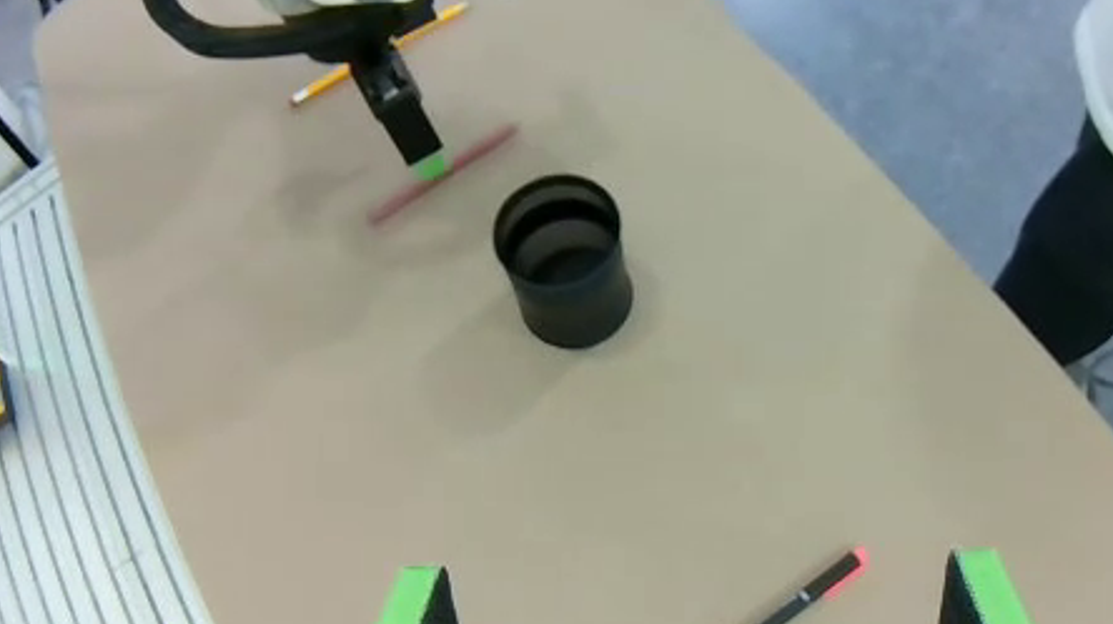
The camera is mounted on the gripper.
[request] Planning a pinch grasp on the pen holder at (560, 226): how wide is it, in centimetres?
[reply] 7.8 centimetres
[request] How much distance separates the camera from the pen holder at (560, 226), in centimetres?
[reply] 60.7 centimetres
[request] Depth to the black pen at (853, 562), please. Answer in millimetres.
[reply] 562 millimetres
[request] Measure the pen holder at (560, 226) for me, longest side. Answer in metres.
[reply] 0.119 metres
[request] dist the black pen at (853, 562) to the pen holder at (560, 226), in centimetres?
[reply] 29.3 centimetres
